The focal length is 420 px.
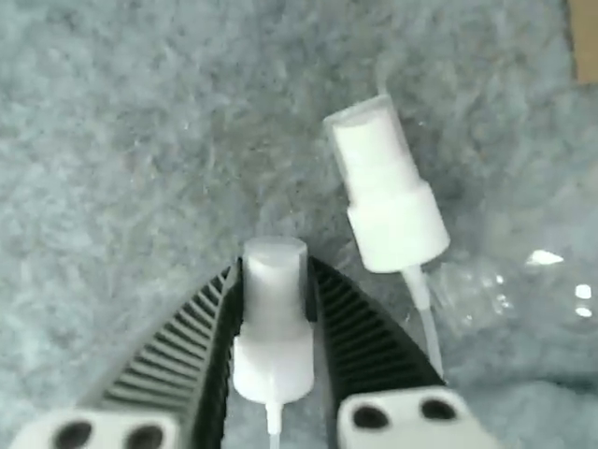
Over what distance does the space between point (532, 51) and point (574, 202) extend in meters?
0.041

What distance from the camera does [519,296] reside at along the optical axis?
4.69 inches

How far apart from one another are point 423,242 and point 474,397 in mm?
56

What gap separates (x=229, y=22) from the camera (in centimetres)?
10.2

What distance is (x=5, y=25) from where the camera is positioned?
10.3 centimetres

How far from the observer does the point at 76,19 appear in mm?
102

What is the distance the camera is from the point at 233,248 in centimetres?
11.6

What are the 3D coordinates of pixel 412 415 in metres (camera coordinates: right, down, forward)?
(0.020, 0.032, 0.073)

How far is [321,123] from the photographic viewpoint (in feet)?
0.351

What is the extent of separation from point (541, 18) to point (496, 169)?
1.44 inches

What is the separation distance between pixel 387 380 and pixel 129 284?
0.247 ft

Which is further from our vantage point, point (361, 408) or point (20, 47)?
point (20, 47)

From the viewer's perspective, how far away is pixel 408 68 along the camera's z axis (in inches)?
4.08

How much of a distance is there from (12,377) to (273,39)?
12.4 centimetres

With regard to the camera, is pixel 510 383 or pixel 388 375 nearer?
pixel 388 375

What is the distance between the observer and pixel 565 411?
128 millimetres

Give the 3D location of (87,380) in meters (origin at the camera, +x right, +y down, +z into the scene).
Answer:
(-0.063, 0.046, 0.127)

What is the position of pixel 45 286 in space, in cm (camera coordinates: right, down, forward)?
(-7.1, 1.6, 11.9)

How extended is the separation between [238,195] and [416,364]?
0.196 feet

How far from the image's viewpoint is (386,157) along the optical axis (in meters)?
0.104

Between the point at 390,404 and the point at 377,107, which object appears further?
the point at 377,107
